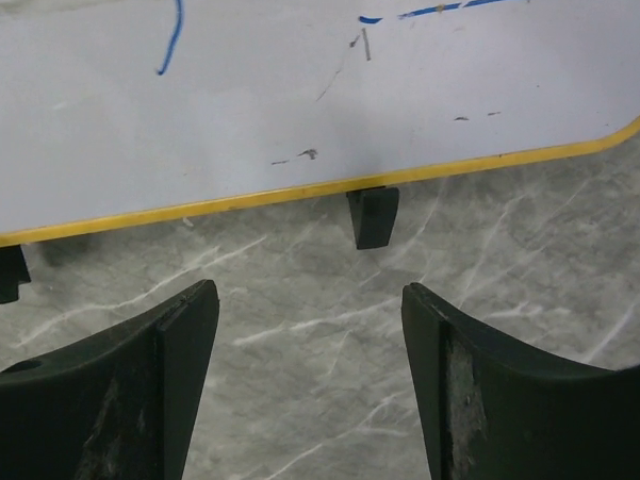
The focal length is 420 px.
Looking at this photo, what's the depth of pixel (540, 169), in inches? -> Looks like 7.3 inches.
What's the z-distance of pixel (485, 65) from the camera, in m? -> Its depth is about 0.125 metres.
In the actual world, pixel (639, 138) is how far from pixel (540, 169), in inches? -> About 1.8 inches.
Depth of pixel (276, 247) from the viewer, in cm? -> Depth: 19.1 centimetres.
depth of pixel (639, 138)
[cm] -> That's 18.3 centimetres.
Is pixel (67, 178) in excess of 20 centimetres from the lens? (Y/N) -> N.
